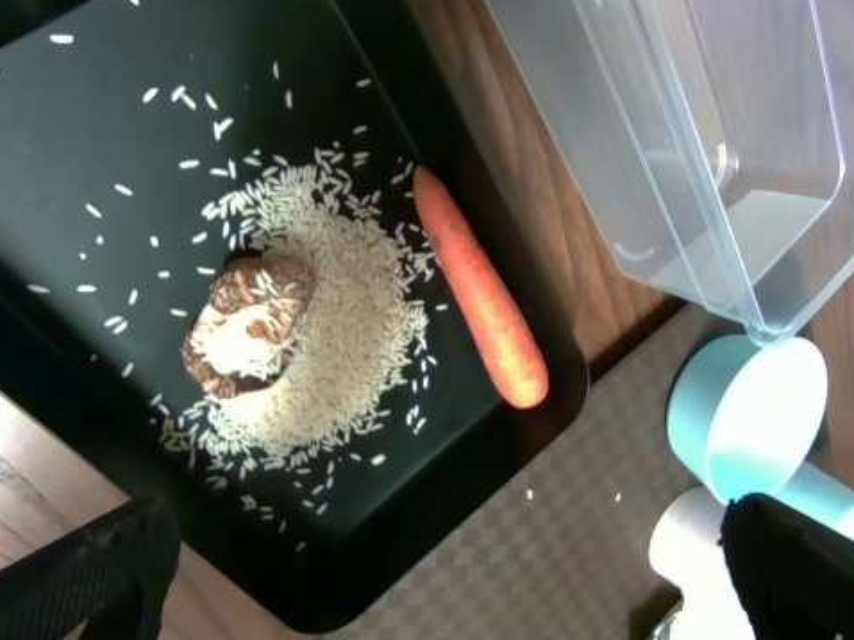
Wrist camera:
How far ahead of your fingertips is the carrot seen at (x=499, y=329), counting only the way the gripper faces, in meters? Measured along the approach axis, the fingertips are short of the carrot seen at (x=499, y=329) by 0.184 meters.
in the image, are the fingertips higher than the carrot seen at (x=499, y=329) No.
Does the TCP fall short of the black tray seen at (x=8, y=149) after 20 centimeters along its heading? No
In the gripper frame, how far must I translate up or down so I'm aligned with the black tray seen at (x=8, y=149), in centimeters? The TCP, moving up or down in gripper coordinates to center on the black tray seen at (x=8, y=149), needs to go 3.8 centimeters up.
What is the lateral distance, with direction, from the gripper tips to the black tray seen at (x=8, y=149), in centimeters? The left/right gap between the gripper fingers and the black tray seen at (x=8, y=149) measures 15.3 centimeters to the left.
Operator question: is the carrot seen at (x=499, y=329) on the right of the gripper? Yes
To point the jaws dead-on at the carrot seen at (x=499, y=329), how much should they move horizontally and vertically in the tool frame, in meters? In gripper coordinates, pointing the fingers straight at the carrot seen at (x=499, y=329) calls for a shift of 0.022 meters to the right and 0.059 meters down.
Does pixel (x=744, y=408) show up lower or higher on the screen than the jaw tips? Pixel (x=744, y=408) is higher in the image.
